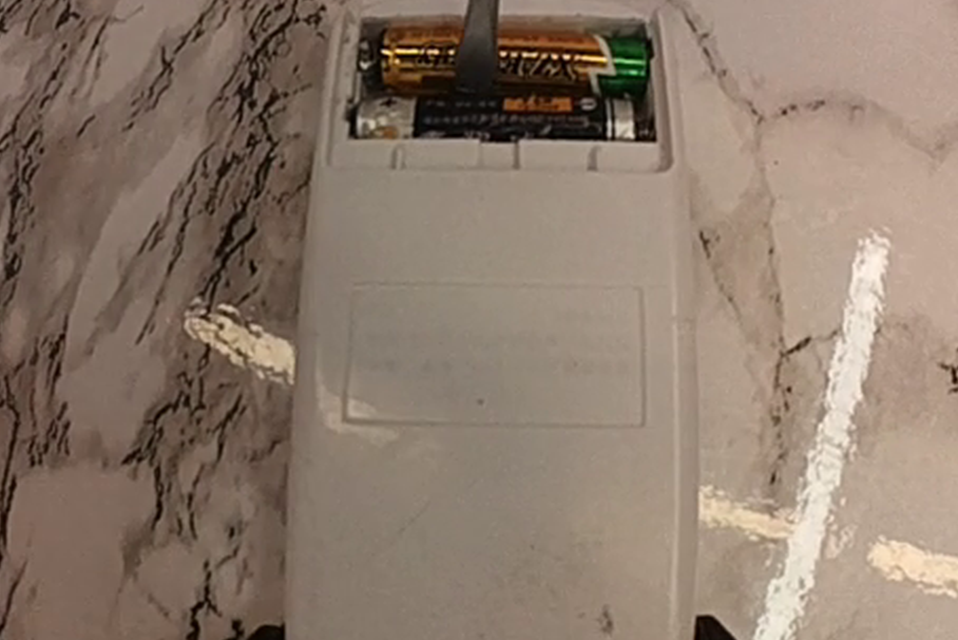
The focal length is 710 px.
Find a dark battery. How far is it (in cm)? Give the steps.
Position in the image: (537, 117)
Endpoints: (353, 117), (638, 120)
Apparent size = √((638 - 353)² + (120 - 117)²) = 285 px
True size ≈ 4.2 cm
Depth = focal length · true size / apparent size = 710 · 4.2 / 285 = 10.5 cm
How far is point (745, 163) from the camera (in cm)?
11.3
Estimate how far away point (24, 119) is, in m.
0.120
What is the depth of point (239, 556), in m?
0.101
